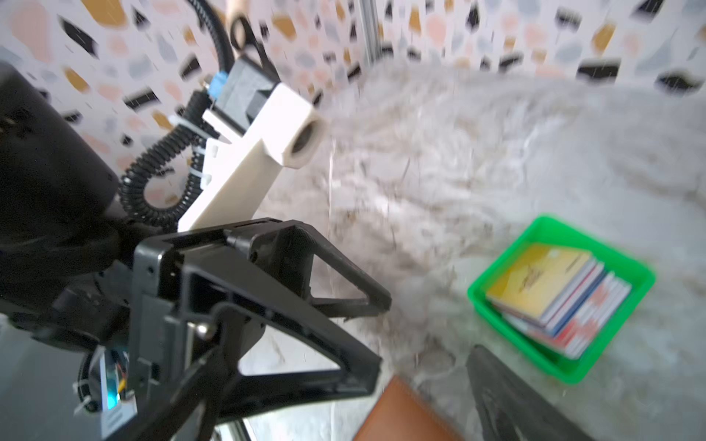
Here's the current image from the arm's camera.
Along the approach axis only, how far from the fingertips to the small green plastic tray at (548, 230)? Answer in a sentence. In the gripper's forward direction, the gap from the tips to the small green plastic tray at (548, 230) measures 6.9 inches.
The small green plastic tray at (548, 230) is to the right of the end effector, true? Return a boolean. True
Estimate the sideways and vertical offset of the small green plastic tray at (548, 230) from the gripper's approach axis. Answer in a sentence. The in-plane displacement from the gripper axis to the small green plastic tray at (548, 230) amounts to 8.5 inches to the right and 1.7 inches down.
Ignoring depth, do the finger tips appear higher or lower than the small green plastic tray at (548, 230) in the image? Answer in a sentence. The finger tips are lower in the image.
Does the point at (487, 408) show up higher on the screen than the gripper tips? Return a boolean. False.
